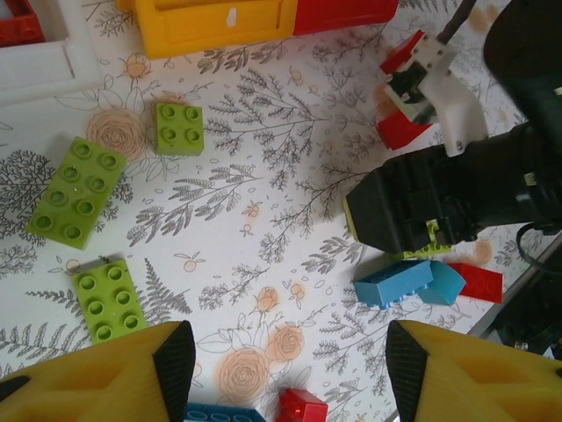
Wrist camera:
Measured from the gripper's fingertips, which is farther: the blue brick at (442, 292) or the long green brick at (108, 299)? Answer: The blue brick
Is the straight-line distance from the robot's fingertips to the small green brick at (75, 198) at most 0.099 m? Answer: Nope
